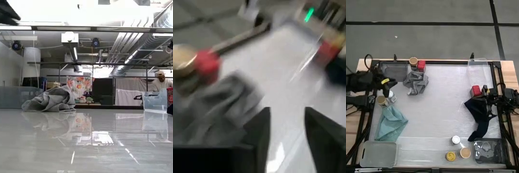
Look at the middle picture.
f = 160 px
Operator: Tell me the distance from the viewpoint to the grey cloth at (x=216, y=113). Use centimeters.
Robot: About 33 centimeters.
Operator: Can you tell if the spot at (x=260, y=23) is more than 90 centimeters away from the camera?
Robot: No.
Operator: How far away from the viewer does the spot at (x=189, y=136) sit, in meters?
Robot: About 0.32 meters.
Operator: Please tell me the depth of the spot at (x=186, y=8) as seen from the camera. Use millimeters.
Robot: About 2118 millimeters.
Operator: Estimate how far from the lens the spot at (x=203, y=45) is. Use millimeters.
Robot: About 1743 millimeters.
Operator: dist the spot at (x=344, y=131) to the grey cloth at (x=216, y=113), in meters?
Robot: About 0.29 meters.
